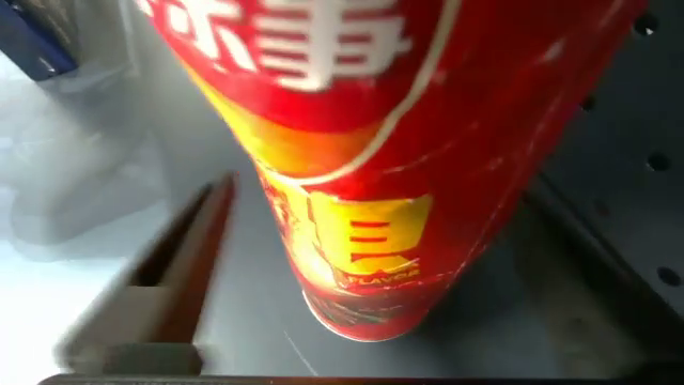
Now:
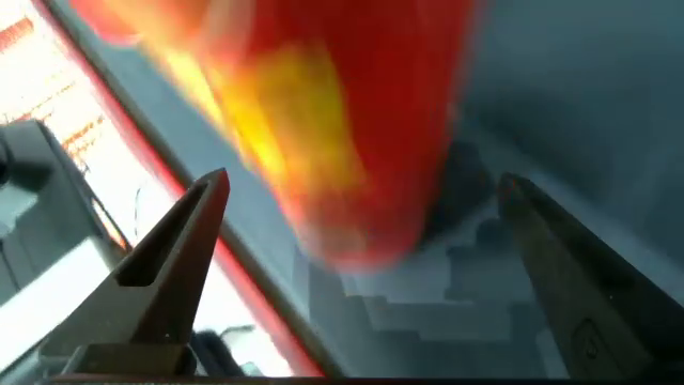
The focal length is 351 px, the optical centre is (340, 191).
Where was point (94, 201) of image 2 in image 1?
out of view
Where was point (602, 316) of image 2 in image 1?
on the gripper
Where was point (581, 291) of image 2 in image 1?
on the gripper
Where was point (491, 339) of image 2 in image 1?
out of view
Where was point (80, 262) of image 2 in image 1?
out of view
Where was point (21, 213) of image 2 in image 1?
out of view
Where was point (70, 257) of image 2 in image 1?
out of view
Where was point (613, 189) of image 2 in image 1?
out of view
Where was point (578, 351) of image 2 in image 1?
on the gripper
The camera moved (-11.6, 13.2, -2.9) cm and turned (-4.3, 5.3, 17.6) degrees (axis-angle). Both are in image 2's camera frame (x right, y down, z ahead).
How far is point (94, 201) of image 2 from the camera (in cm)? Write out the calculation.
Same point in image 1: out of view, so can't triangulate
Estimated depth ≈ 34.8 cm
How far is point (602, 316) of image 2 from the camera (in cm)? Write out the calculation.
Same point in image 1: it moves with the camera, so can't triangulate
Estimated depth ≈ 7.3 cm
